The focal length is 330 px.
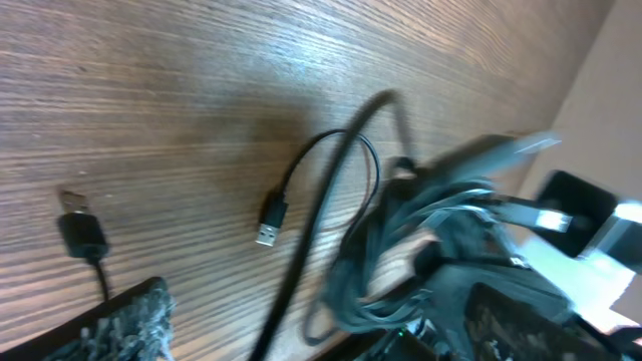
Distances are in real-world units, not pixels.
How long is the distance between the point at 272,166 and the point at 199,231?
2.22 inches

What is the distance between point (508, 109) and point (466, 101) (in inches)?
5.97

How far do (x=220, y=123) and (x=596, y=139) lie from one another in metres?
0.810

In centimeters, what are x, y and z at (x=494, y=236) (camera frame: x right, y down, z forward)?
(7.9, 2.5, 14.8)

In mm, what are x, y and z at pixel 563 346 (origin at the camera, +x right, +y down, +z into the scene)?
(45, 31, 60)

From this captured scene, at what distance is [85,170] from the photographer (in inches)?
5.19

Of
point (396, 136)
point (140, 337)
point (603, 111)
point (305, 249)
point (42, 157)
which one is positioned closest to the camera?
point (140, 337)

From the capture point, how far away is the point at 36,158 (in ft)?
0.391

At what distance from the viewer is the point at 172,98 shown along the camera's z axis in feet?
0.470

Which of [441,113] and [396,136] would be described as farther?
[441,113]

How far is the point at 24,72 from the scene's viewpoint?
108mm

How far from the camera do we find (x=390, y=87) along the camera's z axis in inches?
9.83

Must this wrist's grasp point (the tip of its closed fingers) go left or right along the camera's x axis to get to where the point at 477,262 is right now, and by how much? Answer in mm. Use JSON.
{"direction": "right", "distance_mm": 74}

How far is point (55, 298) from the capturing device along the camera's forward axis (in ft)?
0.476

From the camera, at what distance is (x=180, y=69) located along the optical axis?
141 mm

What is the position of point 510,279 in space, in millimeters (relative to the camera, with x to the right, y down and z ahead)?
(89, 46, 153)

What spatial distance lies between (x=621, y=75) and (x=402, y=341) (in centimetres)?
67.6

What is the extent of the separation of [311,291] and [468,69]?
268 millimetres

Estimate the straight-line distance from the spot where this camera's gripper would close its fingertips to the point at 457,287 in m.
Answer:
0.085

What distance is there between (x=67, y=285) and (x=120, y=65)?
102mm

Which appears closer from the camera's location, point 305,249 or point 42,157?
point 42,157

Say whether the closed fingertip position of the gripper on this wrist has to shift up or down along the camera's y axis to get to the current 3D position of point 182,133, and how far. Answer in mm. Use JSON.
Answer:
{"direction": "up", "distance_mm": 56}

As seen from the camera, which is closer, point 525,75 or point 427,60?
point 427,60

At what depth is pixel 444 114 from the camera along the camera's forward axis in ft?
1.090

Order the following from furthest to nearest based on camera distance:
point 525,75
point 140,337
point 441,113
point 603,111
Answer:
1. point 603,111
2. point 525,75
3. point 441,113
4. point 140,337

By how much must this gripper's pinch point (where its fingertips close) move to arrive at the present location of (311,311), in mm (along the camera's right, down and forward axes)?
(-9, 93, 221)

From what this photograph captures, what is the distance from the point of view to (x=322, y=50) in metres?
0.189
